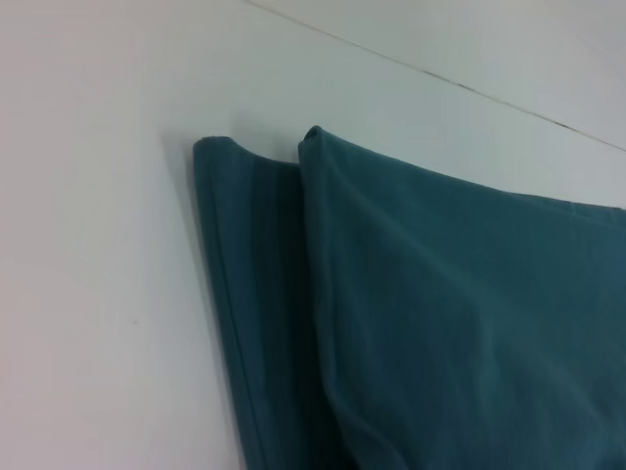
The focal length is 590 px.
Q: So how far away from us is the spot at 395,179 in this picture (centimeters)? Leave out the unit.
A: 28.6
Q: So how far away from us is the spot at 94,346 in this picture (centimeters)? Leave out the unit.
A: 18.8
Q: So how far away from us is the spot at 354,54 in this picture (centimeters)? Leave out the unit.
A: 34.7
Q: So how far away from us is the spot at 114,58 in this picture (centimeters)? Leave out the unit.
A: 24.6
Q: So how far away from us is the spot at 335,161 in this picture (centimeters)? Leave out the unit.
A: 25.3
